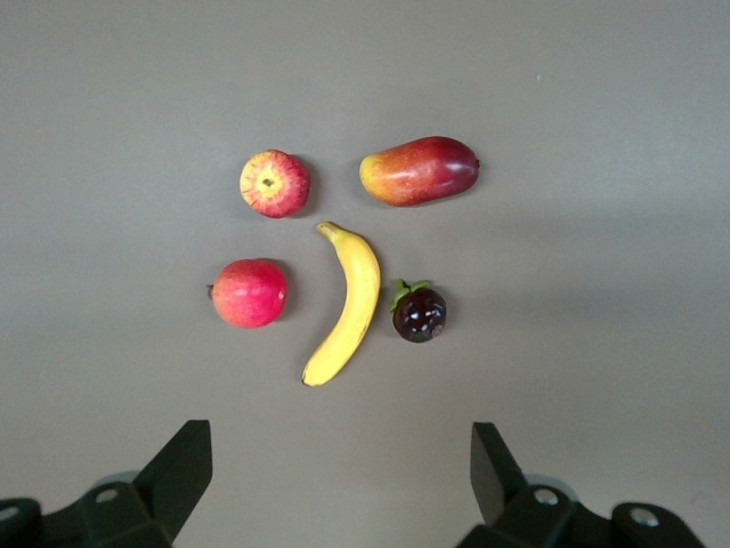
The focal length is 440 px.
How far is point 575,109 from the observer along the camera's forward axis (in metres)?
0.47

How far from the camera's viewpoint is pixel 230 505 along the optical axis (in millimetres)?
586

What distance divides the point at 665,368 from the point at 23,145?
31.40 inches

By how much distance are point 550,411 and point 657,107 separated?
35.5cm

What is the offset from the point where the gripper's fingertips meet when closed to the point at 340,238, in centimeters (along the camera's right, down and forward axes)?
(-2.1, -10.7, 32.6)

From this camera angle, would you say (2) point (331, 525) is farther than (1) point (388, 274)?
Yes

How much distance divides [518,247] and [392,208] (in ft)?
0.48

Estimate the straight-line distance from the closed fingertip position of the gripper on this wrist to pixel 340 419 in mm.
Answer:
404

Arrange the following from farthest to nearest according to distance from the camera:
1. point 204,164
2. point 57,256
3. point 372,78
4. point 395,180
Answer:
point 57,256 → point 204,164 → point 372,78 → point 395,180

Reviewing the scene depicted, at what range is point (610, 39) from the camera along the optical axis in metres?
0.45

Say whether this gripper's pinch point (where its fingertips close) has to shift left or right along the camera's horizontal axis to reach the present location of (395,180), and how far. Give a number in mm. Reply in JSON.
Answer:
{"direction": "right", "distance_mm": 37}

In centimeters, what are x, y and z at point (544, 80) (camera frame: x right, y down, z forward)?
(18.6, -21.0, 46.4)

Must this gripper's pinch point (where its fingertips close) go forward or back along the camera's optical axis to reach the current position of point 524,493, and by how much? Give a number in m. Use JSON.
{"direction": "back", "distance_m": 0.057}

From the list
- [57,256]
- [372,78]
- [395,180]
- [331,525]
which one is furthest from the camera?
[331,525]

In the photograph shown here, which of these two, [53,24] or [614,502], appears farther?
[614,502]

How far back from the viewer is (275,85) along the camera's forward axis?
0.49 metres

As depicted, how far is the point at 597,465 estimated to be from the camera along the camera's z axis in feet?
1.75

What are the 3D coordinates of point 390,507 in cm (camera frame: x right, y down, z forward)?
(2.8, 29.5, 56.7)

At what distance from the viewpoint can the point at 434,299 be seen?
1.550 ft

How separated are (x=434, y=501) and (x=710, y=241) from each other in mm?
443

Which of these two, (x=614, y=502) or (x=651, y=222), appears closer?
(x=651, y=222)

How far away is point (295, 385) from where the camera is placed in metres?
0.55

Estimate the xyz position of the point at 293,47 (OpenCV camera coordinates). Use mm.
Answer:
(-82, -252, 479)

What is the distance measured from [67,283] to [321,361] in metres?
0.34

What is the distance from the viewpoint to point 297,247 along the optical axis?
51.8cm

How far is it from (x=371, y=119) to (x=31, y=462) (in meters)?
0.64

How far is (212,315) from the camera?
540 millimetres
